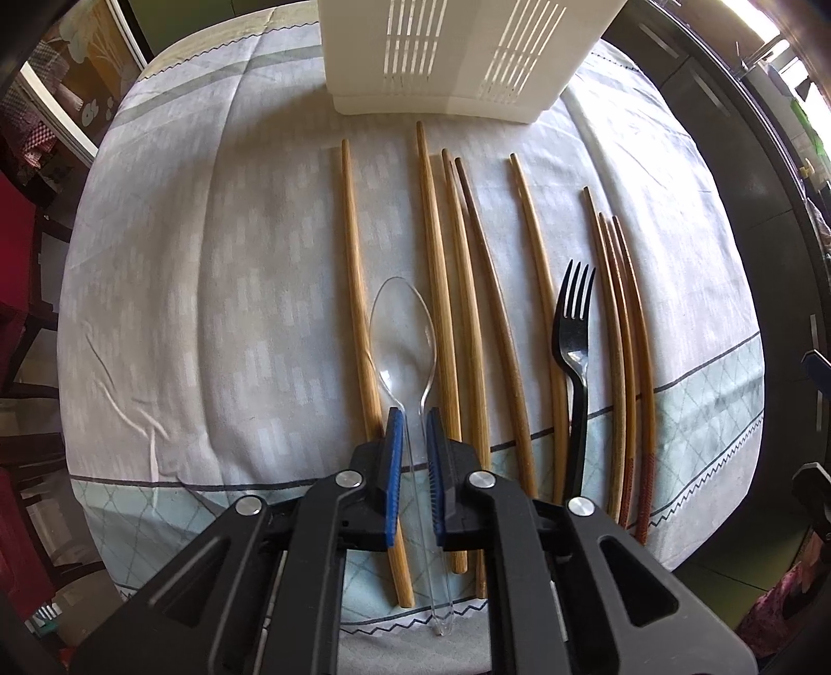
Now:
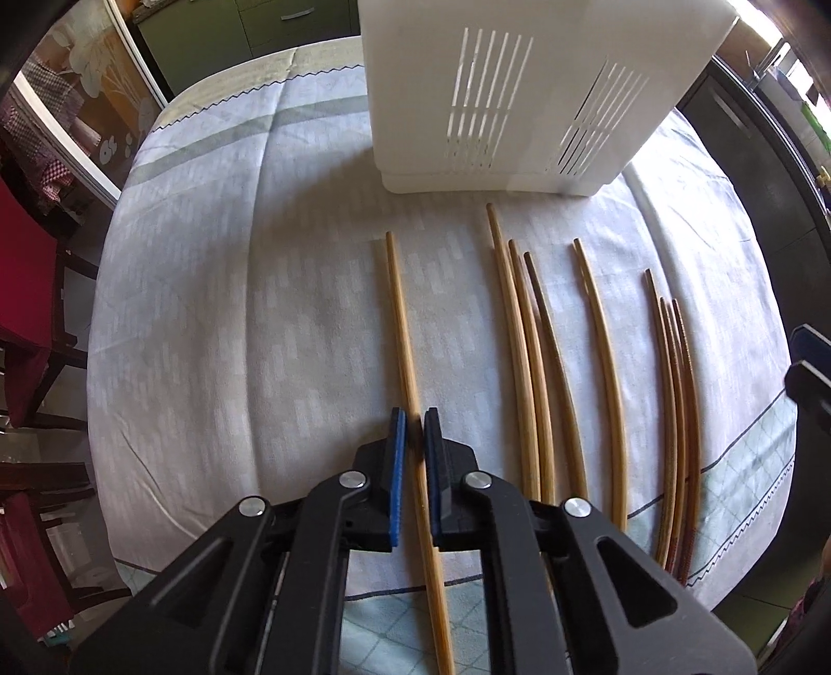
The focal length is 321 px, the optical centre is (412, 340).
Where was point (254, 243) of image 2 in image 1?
[219, 158]
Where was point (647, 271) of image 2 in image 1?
[585, 189]
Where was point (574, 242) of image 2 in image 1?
[510, 156]
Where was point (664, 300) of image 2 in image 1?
[603, 215]
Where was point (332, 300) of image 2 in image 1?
[279, 195]
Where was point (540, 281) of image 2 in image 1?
[470, 183]
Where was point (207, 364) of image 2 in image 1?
[167, 257]
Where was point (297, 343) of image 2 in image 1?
[245, 231]
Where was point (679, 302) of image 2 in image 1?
[620, 220]
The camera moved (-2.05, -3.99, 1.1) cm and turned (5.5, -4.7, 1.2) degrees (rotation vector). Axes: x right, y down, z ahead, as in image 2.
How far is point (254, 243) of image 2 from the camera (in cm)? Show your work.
In image 1: (219, 158)
Lens distortion: too large to triangulate
Estimated depth ≈ 14.6 cm
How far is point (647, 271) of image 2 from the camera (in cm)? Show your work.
In image 1: (585, 189)
Lens distortion: too large to triangulate
Estimated depth ≈ 14.9 cm
